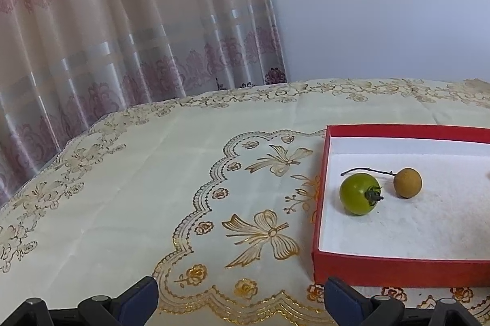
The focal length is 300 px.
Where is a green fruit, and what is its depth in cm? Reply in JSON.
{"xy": [360, 192], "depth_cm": 22.4}
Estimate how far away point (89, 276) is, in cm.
25.3
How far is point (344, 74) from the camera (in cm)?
110.3
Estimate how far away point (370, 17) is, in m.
0.89
